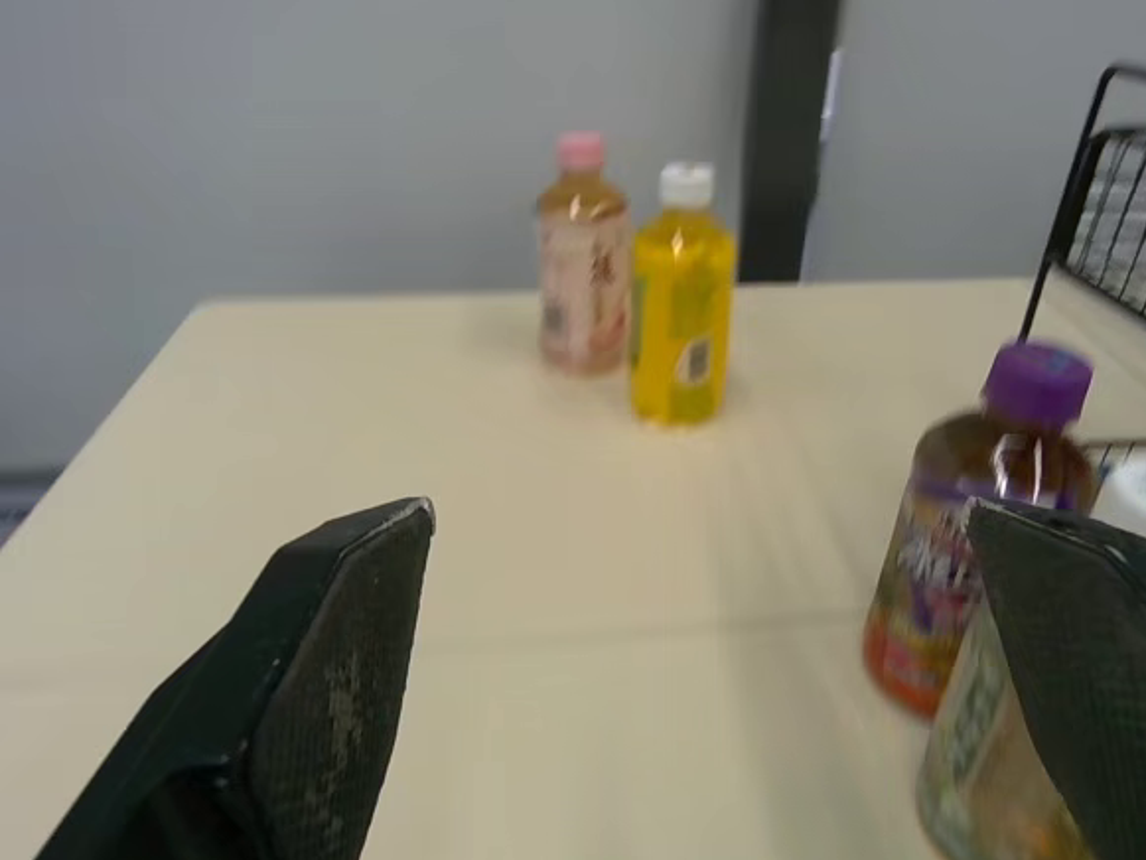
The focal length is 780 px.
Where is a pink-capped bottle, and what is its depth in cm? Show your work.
Pixel: (584, 239)
Opposite edges: (581, 132), (588, 371)
Size in the image = sqrt((588 - 581)^2 + (371 - 132)^2) = 239 px
True size: about 15.3 cm
Distance = focal length * true size / size in the image = 780 * 15.3 / 239 = 49.9 cm
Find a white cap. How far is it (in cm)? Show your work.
Pixel: (685, 188)
Opposite edges: (659, 185), (713, 185)
Size in the image = 713 - 659 = 54 px
True size: about 2.9 cm
Distance = focal length * true size / size in the image = 780 * 2.9 / 54 = 41.9 cm
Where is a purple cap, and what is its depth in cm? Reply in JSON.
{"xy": [1036, 385], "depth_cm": 24.2}
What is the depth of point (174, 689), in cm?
6.1
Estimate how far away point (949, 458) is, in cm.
26.6
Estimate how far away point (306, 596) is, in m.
0.070
